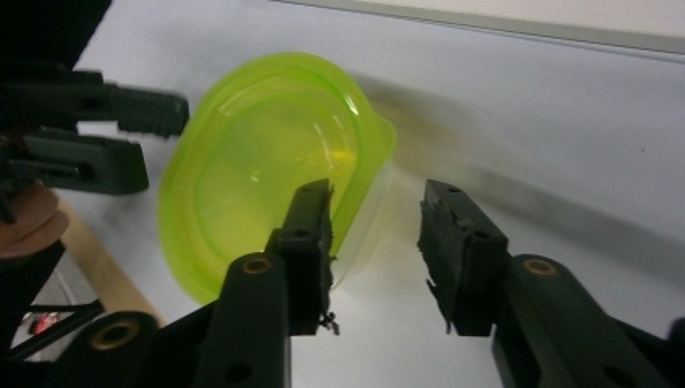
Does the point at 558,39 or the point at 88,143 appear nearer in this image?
the point at 88,143

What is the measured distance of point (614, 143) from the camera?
0.134 meters

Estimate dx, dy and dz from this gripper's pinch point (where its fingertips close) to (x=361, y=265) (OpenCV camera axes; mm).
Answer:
(0, 29, 59)

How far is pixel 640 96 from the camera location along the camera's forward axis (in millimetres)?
134

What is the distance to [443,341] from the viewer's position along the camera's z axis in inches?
5.71

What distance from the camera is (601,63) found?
143mm

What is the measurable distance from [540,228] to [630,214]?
2.9cm

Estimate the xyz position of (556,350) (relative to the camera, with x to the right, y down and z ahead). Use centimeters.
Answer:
(3.1, 2.2, 5.0)

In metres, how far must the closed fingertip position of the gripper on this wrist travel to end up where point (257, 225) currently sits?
0.054

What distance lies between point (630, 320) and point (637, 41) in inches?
4.05

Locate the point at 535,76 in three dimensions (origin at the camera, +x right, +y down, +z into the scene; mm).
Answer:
(86, -52, 154)

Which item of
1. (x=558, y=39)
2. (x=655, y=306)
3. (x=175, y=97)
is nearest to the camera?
(x=655, y=306)

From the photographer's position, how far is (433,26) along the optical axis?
0.185 meters

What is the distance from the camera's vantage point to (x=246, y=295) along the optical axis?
59 millimetres

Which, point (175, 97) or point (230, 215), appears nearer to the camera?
point (230, 215)

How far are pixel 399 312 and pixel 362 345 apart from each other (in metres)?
0.024

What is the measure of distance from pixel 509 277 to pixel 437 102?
0.121 meters

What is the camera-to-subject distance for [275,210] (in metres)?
0.141

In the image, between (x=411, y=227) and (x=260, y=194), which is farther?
(x=411, y=227)

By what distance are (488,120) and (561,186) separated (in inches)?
1.66

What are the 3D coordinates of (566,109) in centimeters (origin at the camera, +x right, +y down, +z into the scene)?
(9.3, -3.5, 14.5)

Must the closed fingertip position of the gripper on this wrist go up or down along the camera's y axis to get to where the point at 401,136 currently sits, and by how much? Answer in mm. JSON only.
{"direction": "up", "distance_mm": 35}

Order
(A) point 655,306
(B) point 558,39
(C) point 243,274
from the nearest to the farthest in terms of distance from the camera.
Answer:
(C) point 243,274
(A) point 655,306
(B) point 558,39

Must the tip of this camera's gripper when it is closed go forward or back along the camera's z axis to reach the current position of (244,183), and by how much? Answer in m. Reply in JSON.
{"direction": "forward", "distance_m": 0.034}

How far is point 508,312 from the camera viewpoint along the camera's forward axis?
0.236 ft

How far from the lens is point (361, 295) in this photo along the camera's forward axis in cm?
16.8

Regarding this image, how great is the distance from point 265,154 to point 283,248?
0.254ft
